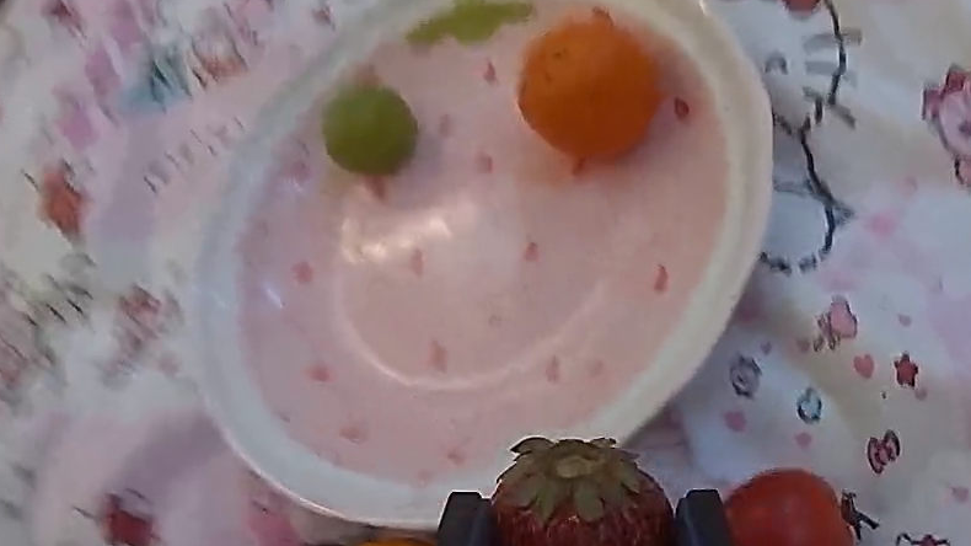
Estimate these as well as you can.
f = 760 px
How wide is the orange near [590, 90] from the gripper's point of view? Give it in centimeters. About 4.3 cm, judging by the image.
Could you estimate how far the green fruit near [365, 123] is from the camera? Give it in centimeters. It's roughly 24.7 cm from the lens.
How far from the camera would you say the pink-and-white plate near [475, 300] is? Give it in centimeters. About 23.2 cm.
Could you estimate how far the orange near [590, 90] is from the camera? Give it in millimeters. About 208 mm from the camera.
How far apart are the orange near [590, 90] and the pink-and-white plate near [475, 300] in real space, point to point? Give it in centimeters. Best guess: 7.3 cm.
